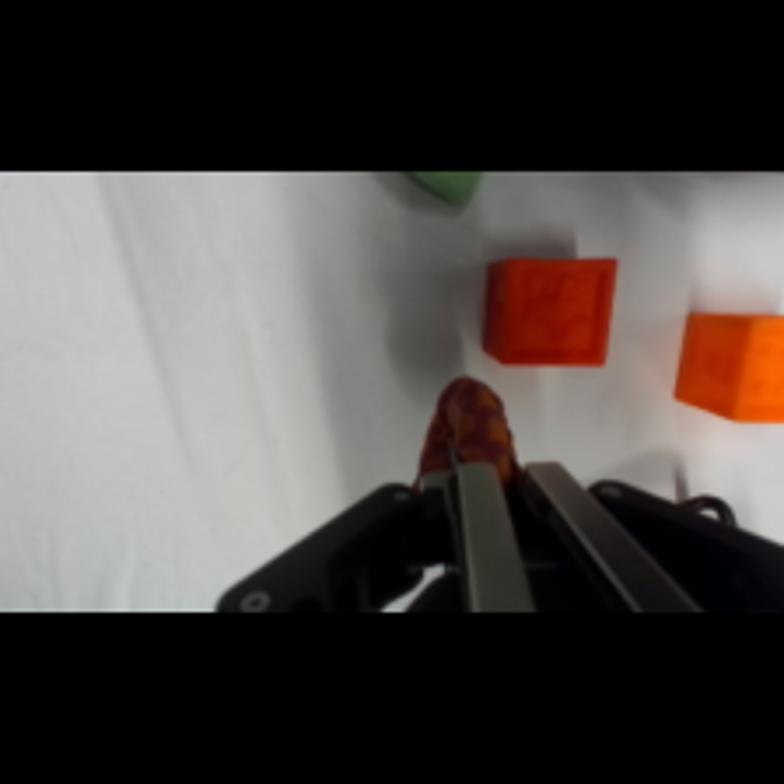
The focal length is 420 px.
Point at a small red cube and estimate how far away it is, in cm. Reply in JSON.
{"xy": [537, 313], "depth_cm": 22.1}
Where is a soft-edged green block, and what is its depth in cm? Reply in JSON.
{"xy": [446, 190], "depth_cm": 23.7}
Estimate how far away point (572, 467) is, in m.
0.295
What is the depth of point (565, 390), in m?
0.282
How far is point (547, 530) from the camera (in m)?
0.101
